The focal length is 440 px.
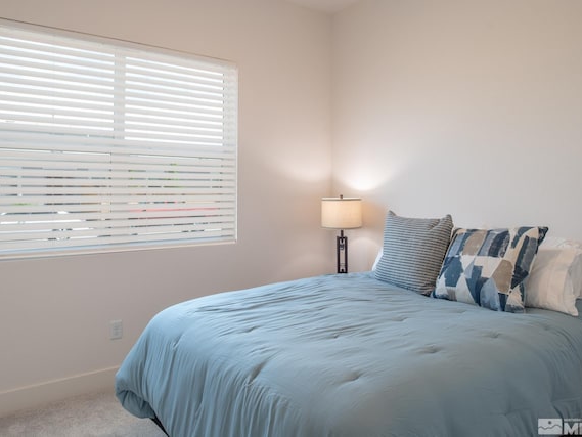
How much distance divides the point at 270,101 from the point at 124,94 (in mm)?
1164

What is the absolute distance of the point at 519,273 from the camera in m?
2.13

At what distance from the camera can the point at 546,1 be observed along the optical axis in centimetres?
250

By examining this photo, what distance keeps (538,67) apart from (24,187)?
3.08 m

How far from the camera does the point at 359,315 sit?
6.46 ft

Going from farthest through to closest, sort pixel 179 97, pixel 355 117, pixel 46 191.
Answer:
pixel 355 117
pixel 179 97
pixel 46 191

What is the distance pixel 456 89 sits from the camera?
9.73 ft

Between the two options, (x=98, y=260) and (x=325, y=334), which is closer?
(x=325, y=334)

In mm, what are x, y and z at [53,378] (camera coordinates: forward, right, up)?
(2654, -1464, -984)

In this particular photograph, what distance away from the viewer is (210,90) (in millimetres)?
3285

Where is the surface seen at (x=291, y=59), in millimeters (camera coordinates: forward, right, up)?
(3674, -1, 1330)

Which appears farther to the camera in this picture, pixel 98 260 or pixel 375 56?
pixel 375 56

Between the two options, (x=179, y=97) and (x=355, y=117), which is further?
(x=355, y=117)

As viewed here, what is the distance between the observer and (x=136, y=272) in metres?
2.95

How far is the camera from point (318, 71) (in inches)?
152

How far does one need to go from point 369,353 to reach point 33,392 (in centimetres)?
218

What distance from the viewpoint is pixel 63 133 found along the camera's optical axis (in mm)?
2685

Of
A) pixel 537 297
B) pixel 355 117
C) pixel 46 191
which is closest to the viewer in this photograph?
pixel 537 297

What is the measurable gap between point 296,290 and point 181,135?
4.83ft

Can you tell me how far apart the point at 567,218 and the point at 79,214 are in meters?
2.87

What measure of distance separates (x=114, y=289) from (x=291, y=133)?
1.86m

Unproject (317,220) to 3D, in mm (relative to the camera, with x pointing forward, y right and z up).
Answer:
(3920, 236, -18)

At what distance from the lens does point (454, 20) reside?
117 inches
